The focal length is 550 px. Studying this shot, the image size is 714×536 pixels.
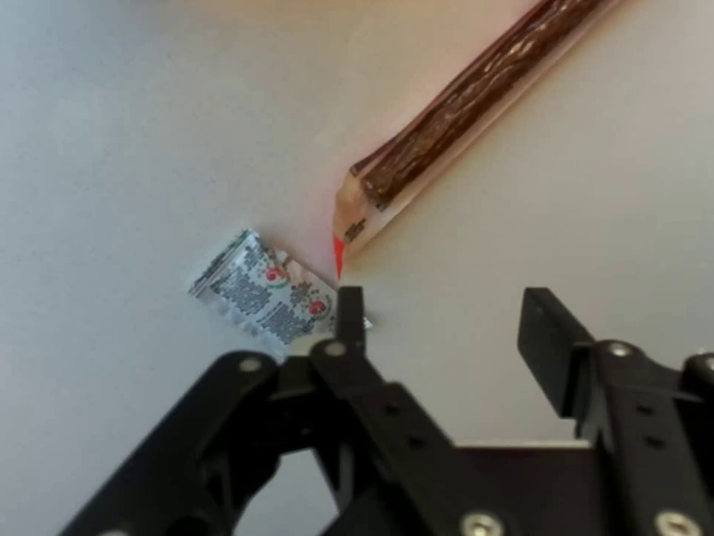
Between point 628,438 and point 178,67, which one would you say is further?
point 178,67

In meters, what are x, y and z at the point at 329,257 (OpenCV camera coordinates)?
(-0.012, -0.005, 0.233)

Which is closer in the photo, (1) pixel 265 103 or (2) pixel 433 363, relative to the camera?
(1) pixel 265 103

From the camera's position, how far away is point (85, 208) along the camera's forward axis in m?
0.19

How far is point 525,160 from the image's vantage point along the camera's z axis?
0.834 feet

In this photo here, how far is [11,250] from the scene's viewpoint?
0.614 feet

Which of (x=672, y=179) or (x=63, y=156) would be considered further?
(x=672, y=179)

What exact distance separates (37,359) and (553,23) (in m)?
0.24

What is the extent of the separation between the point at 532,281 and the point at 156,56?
7.88 inches

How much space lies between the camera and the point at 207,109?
7.71 inches

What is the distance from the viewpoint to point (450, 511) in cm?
7.1

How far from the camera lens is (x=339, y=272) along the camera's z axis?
236mm

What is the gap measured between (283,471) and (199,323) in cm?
9.1

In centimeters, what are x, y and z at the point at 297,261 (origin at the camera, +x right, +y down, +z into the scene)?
(-2.5, -0.3, 22.9)

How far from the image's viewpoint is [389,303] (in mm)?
252

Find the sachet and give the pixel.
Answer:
(264, 291)

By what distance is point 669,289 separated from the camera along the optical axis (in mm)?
322

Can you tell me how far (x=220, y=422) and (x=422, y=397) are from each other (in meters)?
0.19
